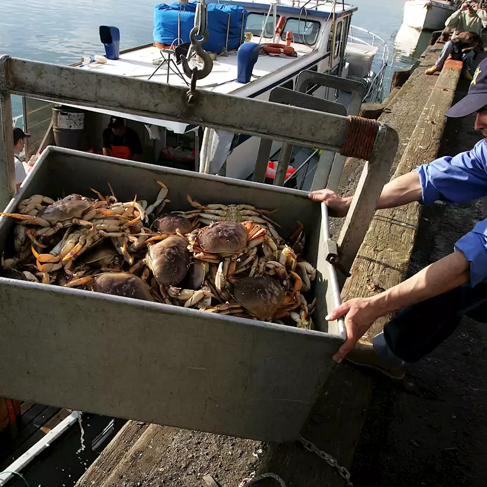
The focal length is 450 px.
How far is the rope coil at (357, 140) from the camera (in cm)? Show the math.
Endpoints: (365, 117), (355, 158)
Physical size ≈ 17.1 cm
Size in the image = √((365 − 355)² + (158 − 117)²) = 42 px
Depth = focal length × physical size / size in the image = 450 × 17.1 / 42 = 183.2 cm
